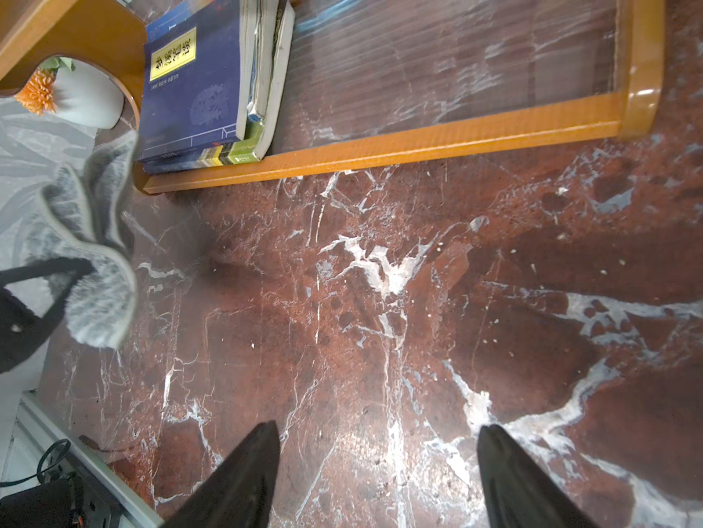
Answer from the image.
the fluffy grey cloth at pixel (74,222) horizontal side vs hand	left
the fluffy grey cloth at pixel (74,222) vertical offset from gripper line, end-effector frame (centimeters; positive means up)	1
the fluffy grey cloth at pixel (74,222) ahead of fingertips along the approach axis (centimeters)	16
